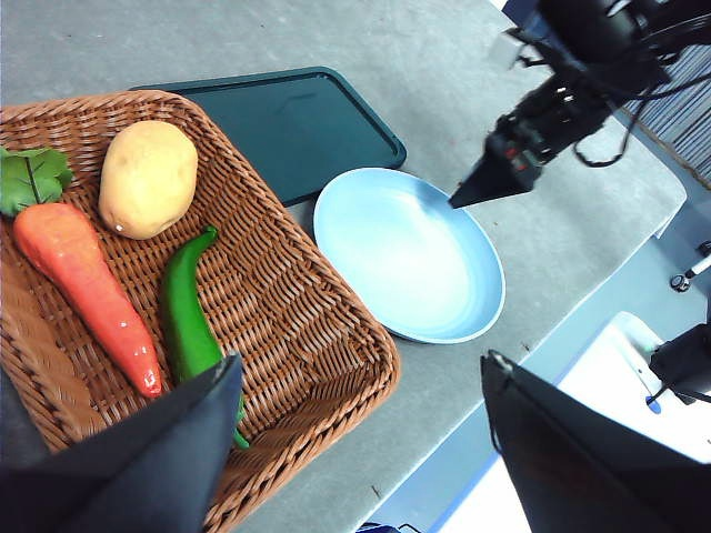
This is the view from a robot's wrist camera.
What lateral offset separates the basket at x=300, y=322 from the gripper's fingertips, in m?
Left by 0.046 m.
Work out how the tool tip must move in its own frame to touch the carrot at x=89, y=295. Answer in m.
Left by 0.159 m; down by 0.047 m; forward by 0.154 m.
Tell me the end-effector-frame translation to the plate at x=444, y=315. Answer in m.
Right by 0.075 m; down by 0.134 m; forward by 0.306 m.
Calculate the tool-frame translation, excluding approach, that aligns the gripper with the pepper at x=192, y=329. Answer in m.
Left by 0.105 m; down by 0.073 m.
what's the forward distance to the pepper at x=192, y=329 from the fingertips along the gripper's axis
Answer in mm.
162 mm.
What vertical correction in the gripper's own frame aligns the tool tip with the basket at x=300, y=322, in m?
Down by 0.093 m.
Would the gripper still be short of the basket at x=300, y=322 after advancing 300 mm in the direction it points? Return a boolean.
False
